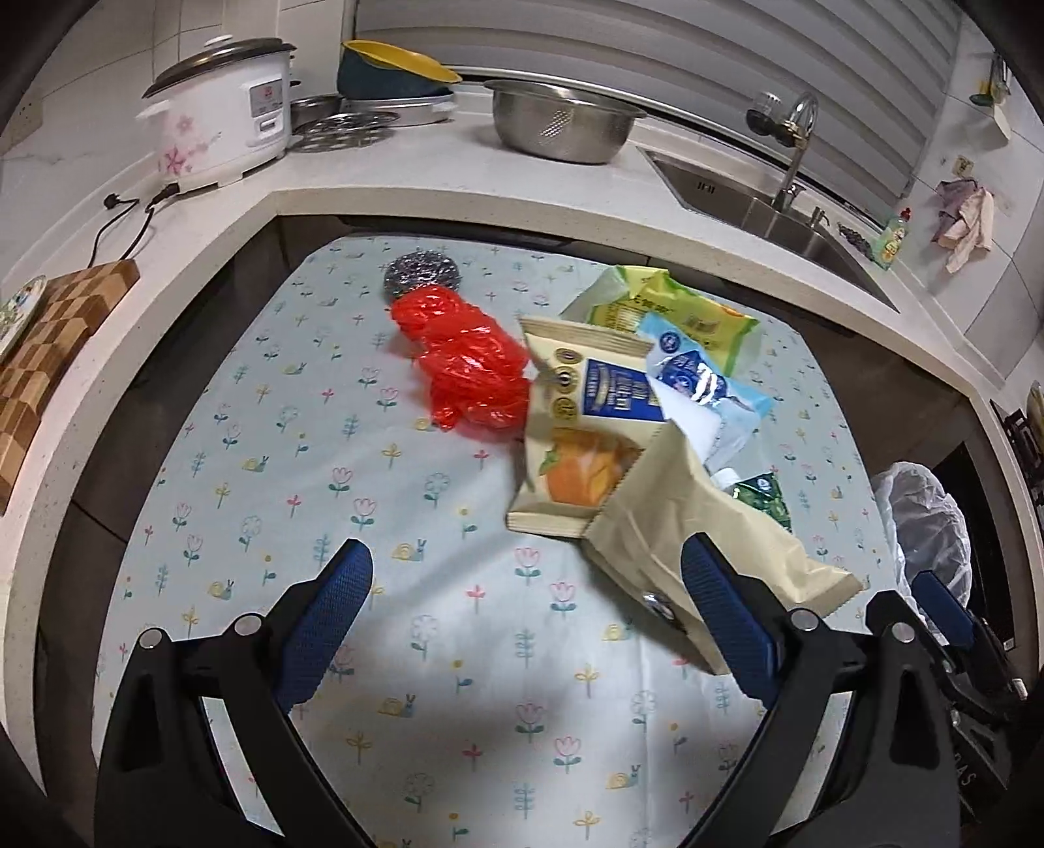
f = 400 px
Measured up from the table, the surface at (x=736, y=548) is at 3.5 inches.
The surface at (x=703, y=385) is 1.8 inches above the table.
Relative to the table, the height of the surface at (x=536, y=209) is 2.4 inches.
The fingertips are 4.6 inches off the table.
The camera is 9.4 inches above the table.
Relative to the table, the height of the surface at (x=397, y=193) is 2.6 inches.
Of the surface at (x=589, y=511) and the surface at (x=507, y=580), the surface at (x=507, y=580) is lower.
